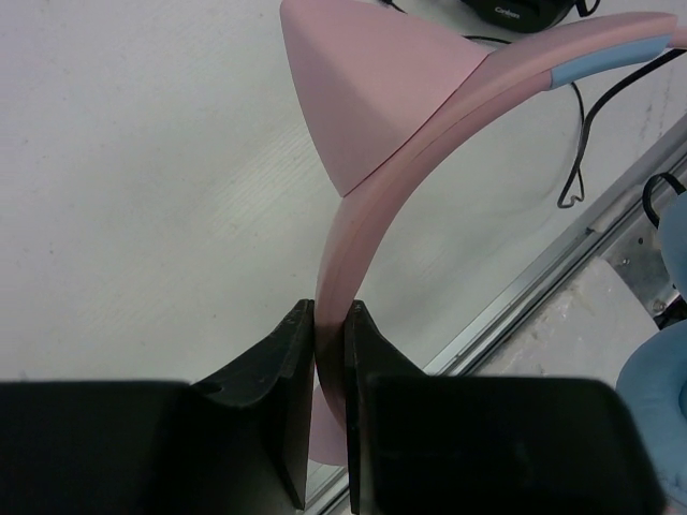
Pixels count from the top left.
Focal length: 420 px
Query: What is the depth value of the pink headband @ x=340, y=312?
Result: about 11.9 centimeters
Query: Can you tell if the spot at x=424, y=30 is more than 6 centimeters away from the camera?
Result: yes
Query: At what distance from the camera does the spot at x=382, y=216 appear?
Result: about 10.4 centimeters
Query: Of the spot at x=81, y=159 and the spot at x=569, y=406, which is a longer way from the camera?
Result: the spot at x=81, y=159
